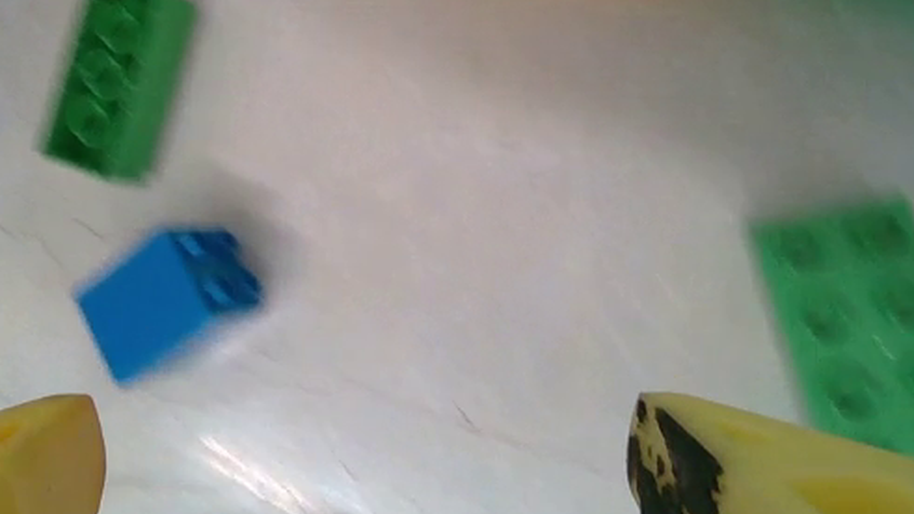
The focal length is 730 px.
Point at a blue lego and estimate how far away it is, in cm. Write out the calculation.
Pixel: (166, 300)
Edges: (94, 337), (238, 252)
Size in pixels = sqrt((238 - 94)^2 + (337 - 252)^2) = 167 px
Actual size: about 4.9 cm
Distance = focal length * actual size / size in pixels = 730 * 4.9 / 167 = 21.4 cm
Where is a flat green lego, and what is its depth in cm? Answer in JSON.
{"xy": [860, 313], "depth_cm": 15.8}
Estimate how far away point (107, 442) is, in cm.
24.8
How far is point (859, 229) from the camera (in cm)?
16.0
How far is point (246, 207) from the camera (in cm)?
23.8
